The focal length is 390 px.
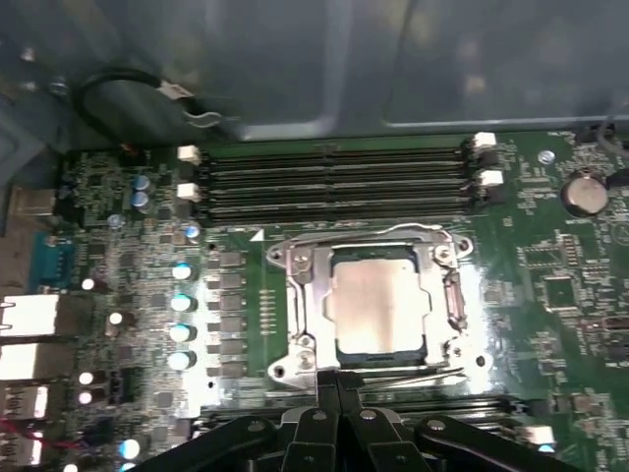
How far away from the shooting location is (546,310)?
18.9 cm

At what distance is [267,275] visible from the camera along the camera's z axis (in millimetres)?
193

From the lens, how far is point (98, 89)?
161 millimetres

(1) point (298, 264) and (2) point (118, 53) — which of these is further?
(1) point (298, 264)

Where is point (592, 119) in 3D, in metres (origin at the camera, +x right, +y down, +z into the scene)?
(0.150, -0.065, 0.206)

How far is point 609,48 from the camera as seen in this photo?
0.514ft

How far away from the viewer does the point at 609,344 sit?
0.603 feet

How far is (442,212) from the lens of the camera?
7.79 inches

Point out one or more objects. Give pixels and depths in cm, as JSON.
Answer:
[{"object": "cpu cover", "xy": [307, 313], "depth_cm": 18.3}, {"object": "green board", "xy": [551, 256], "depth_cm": 19.5}, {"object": "thin metal rod", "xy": [430, 379], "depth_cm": 17.9}]

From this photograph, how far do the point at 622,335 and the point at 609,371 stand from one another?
0.018m

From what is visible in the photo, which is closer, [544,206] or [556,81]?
[556,81]

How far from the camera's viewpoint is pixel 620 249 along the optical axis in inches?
7.72

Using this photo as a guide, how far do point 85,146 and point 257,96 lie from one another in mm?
98

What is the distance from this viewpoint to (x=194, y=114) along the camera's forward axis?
0.189 m

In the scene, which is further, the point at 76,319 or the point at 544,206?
the point at 544,206

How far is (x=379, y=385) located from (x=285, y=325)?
51 mm

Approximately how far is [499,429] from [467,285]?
2.56 inches

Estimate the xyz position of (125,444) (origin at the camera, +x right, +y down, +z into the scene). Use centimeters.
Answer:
(-8.1, 8.8, 16.6)
